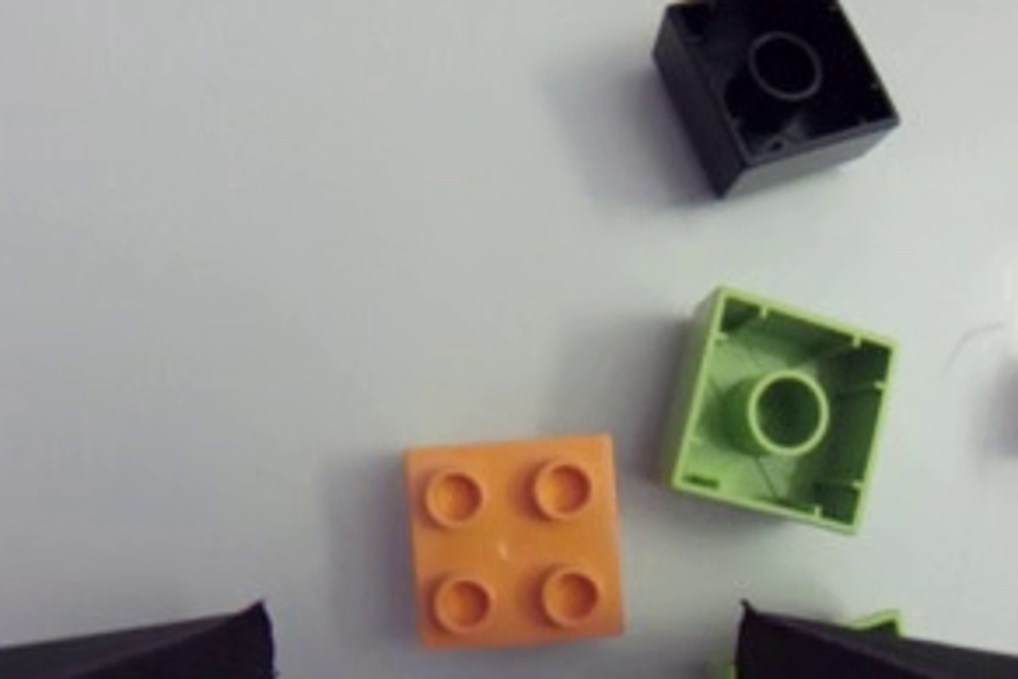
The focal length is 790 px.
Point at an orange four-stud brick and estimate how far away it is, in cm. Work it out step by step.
Pixel: (515, 537)
Endpoints: (409, 551), (618, 534)
Apparent size = sqrt((618 - 409)**2 + (551 - 534)**2) = 210 px
Physical size ~ 3.1 cm
Distance = focal length * physical size / apparent size = 790 * 3.1 / 210 = 11.7 cm
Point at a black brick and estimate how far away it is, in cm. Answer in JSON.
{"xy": [778, 82], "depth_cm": 12.4}
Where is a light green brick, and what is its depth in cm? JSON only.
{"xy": [778, 407], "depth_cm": 12.2}
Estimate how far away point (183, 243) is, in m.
0.140
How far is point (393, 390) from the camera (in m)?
0.138
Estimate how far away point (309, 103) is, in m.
0.140
